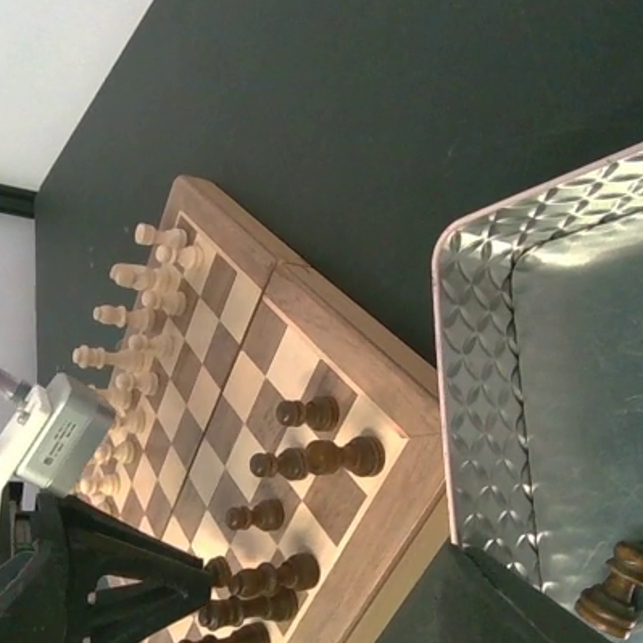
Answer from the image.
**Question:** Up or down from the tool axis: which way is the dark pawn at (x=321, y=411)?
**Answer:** down

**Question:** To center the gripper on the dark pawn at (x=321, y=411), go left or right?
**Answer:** right

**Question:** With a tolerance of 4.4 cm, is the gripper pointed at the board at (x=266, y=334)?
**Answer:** nope

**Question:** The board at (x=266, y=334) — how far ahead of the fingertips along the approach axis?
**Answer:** 0.231 m

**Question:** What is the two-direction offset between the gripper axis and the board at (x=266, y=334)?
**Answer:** 0.012 m right and 0.058 m down

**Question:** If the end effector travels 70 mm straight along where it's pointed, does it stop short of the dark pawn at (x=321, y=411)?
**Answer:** yep

